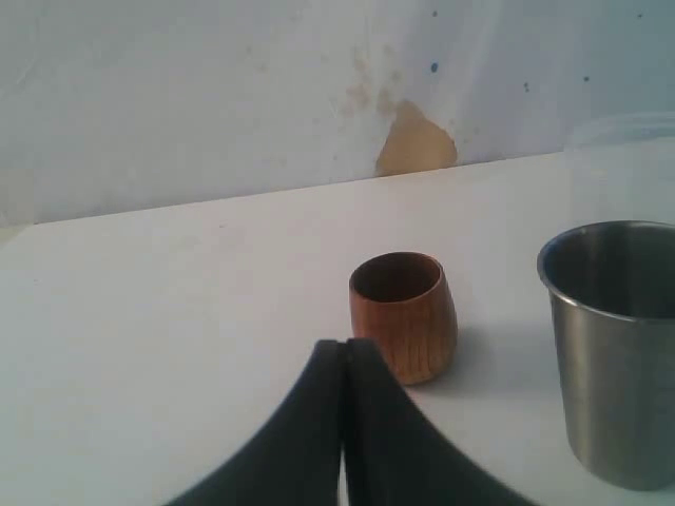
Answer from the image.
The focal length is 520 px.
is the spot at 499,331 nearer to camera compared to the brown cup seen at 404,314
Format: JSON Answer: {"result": false}
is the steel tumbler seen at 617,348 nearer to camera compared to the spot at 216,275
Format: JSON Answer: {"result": true}
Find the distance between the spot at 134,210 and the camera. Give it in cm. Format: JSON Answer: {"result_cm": 81.0}
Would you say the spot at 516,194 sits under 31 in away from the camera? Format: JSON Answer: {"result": true}
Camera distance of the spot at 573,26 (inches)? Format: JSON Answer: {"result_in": 24.1}
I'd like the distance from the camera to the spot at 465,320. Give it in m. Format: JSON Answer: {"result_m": 0.408}
